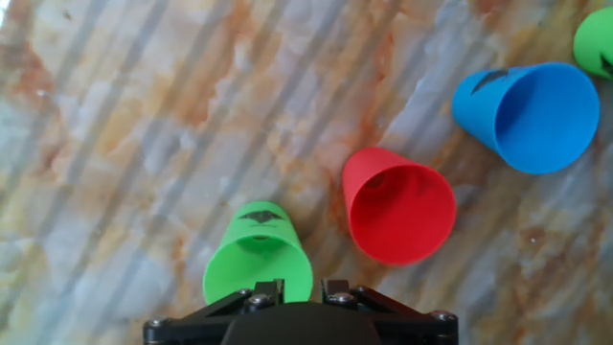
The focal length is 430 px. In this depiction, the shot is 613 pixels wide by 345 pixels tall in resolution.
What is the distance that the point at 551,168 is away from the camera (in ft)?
0.990

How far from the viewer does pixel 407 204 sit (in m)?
0.359

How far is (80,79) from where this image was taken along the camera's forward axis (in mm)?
342

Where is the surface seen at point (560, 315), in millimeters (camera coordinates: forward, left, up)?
(446, -258, -151)

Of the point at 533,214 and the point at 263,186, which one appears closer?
the point at 263,186

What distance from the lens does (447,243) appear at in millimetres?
412

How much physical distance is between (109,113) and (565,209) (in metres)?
0.418

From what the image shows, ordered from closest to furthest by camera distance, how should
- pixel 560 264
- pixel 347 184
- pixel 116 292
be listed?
pixel 347 184 → pixel 116 292 → pixel 560 264

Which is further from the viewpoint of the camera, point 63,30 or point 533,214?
point 533,214

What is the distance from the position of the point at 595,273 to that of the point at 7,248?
0.552m

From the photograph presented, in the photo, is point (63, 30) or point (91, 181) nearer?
point (63, 30)

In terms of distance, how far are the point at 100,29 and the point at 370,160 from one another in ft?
0.753

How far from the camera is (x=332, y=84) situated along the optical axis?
0.362 meters

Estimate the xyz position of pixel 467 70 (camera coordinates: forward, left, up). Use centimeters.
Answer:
(37.0, -13.5, 8.4)

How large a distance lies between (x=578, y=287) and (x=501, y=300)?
81 millimetres

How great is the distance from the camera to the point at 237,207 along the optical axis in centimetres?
38.2

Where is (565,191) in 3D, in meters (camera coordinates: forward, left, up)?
(0.409, -0.241, -0.021)

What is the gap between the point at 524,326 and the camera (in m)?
0.445

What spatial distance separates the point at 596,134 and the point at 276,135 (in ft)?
0.956

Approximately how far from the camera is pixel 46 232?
37.1 cm

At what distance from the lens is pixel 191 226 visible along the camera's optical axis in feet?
1.255

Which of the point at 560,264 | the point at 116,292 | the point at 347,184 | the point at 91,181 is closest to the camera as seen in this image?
the point at 347,184

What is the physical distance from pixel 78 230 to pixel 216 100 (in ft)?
0.542
